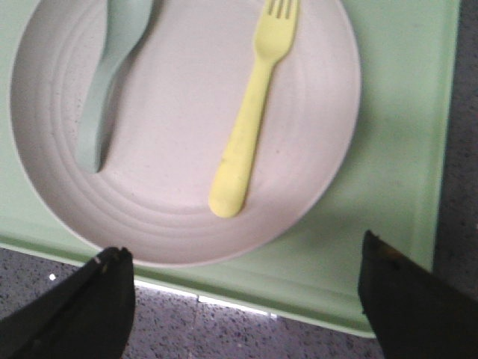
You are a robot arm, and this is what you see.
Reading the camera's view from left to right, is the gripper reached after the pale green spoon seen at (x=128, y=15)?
yes
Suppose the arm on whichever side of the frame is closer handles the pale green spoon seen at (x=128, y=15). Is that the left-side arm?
yes
